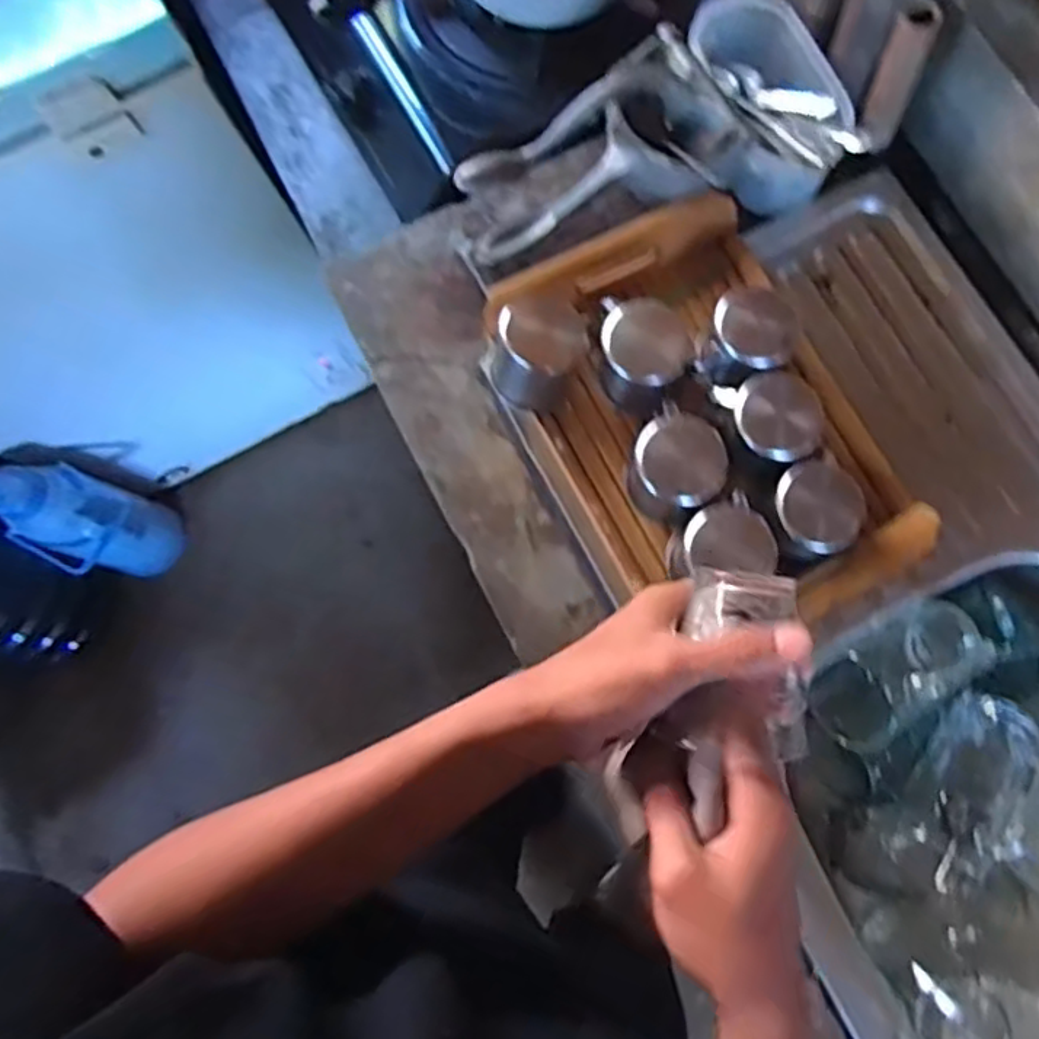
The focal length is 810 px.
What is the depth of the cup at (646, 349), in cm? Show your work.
Edge pixels: (646, 297), (646, 415)
Physical size ≈ 9.1 cm
Apparent size = 415 - 297 = 118 px
Depth = focal length · physical size / apparent size = 810 · 9.1 / 118 = 62.5 cm
